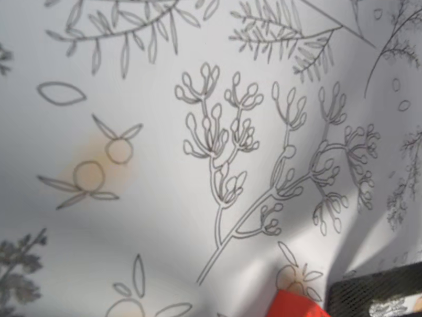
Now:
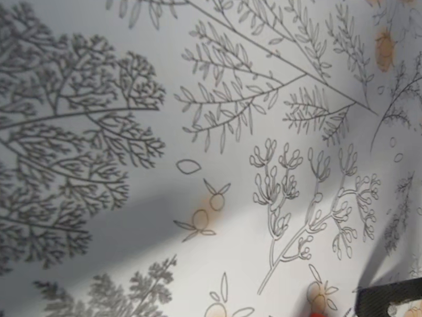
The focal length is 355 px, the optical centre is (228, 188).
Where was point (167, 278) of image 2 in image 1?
[30, 265]
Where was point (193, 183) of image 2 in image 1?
[73, 120]
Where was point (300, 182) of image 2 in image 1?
[260, 129]
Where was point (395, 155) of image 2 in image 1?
[399, 102]
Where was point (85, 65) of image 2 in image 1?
out of view
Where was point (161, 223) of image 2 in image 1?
[13, 179]
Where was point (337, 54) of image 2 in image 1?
out of view
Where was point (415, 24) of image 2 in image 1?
out of view
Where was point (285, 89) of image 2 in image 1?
out of view
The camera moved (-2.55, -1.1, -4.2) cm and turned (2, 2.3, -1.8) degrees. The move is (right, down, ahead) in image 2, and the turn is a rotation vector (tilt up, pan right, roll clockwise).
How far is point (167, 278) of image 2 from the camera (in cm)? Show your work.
In image 1: (30, 265)
Lens distortion: small, but non-square pixels can throw off triangulation
Estimated depth ≈ 11.4 cm
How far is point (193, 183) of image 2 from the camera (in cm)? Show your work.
In image 1: (73, 120)
Lens distortion: small, but non-square pixels can throw off triangulation
Estimated depth ≈ 12.0 cm
